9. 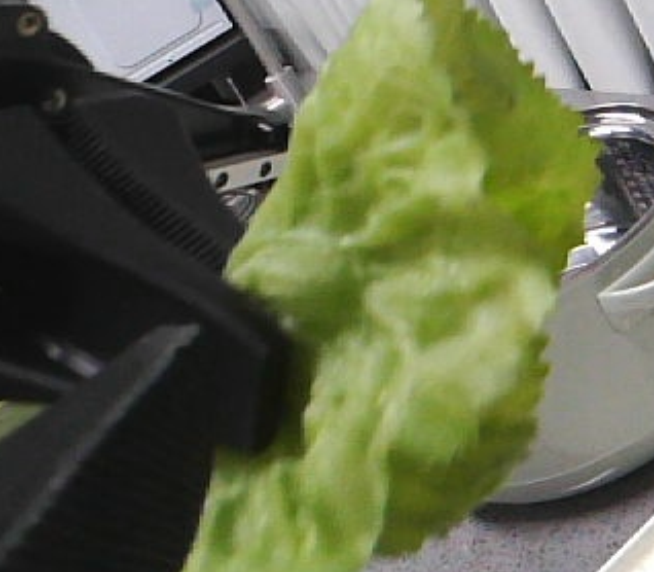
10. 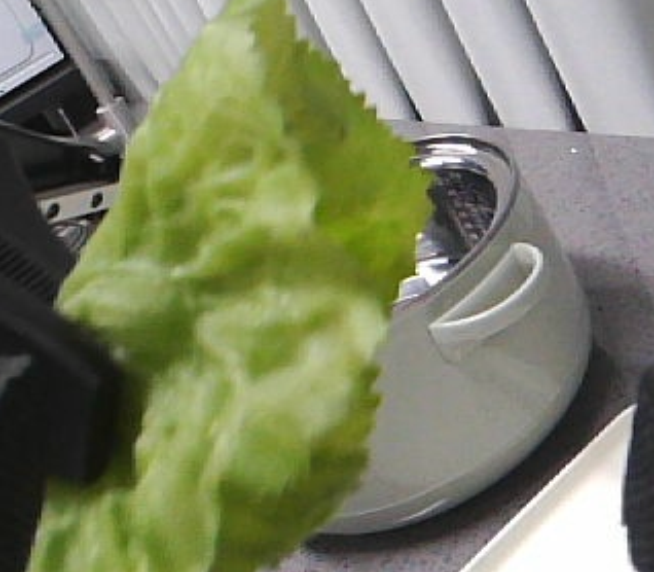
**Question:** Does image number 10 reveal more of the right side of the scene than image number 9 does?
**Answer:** yes

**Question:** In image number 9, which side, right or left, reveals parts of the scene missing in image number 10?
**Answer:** left

